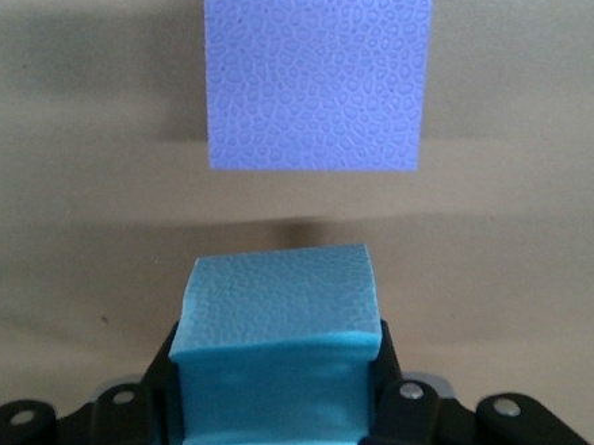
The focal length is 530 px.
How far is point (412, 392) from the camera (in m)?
0.115
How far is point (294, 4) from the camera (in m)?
0.132
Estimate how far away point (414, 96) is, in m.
0.141
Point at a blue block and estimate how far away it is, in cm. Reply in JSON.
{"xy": [278, 340], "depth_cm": 12.5}
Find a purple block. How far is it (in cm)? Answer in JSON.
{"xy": [317, 35], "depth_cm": 13.5}
